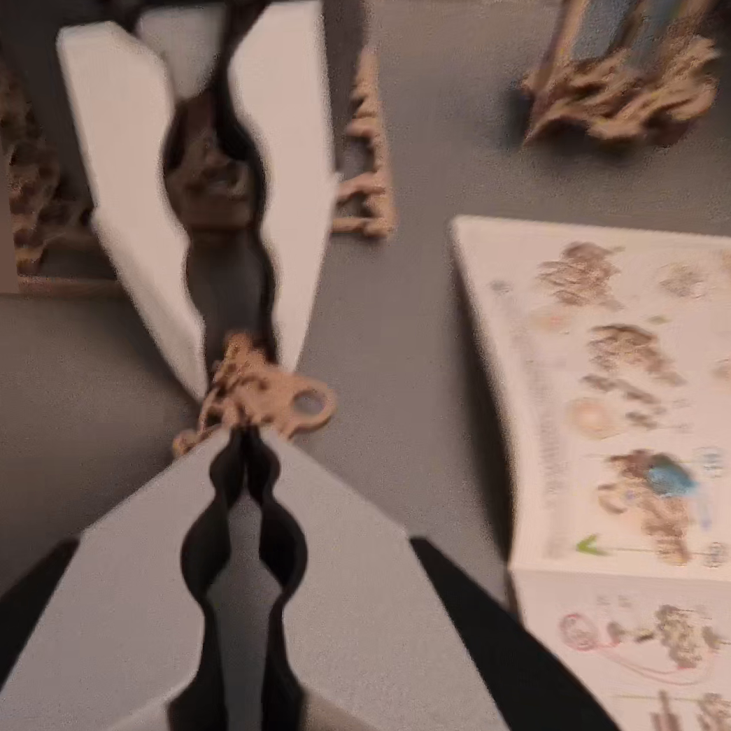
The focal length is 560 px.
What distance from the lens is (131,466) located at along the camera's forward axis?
0.533 ft

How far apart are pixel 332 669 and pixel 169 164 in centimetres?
15.7

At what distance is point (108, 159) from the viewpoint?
15.3 cm

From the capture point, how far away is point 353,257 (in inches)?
9.38

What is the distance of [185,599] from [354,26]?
6.26 inches

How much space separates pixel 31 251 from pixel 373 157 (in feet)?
0.50

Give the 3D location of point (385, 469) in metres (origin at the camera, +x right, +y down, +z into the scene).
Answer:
(0.005, 0.035, 0.183)

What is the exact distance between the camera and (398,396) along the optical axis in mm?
202

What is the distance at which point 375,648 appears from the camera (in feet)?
0.23

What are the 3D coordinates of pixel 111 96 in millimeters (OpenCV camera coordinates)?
(-68, -68, 152)

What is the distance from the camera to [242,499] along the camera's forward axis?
0.538 ft

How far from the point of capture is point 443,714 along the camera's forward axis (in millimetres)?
64

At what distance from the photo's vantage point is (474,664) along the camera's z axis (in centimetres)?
7.2

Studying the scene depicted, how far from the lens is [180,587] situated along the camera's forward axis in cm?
7.7

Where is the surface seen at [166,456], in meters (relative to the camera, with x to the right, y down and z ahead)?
(-0.064, 0.029, 0.168)
